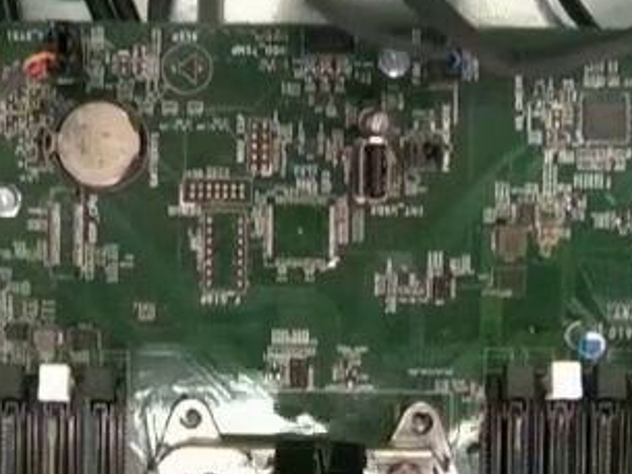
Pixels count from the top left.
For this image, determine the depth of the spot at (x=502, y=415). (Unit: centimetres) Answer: 20.4
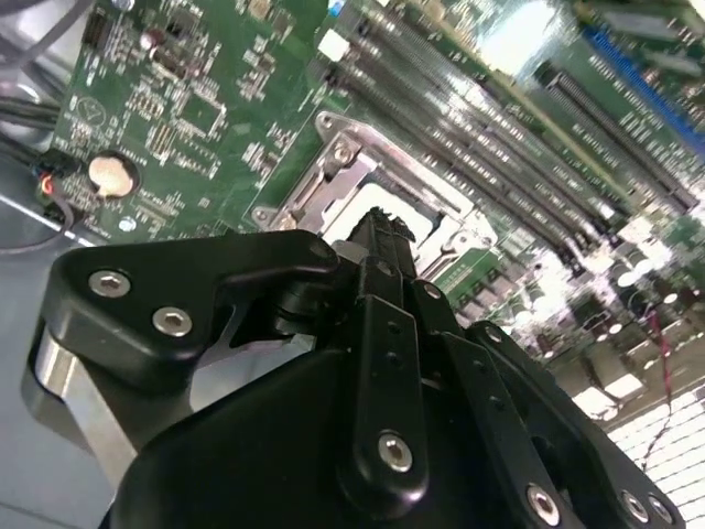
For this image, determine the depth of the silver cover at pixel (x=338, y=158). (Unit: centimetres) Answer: 18.6
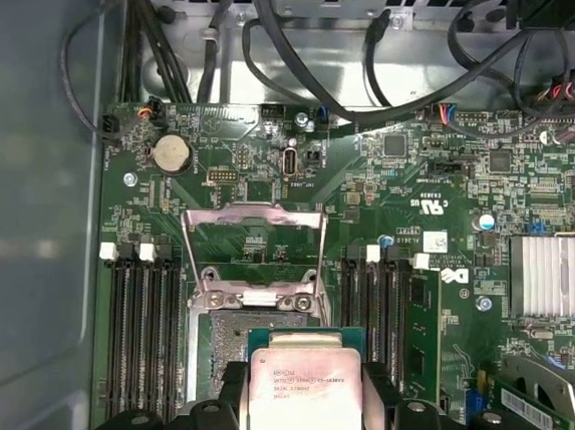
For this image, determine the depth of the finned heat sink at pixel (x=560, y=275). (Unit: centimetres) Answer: 20.6
